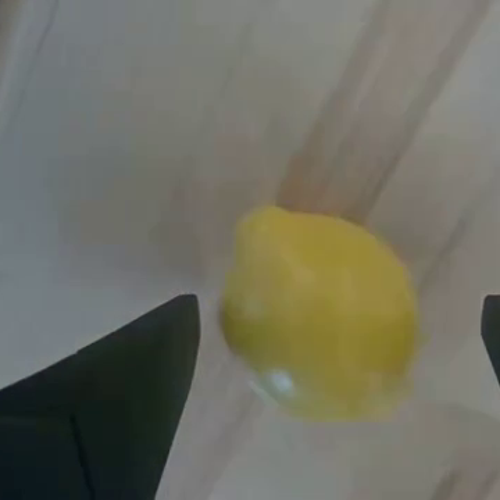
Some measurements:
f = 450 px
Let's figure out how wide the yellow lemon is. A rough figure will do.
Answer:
Roughly 2in.
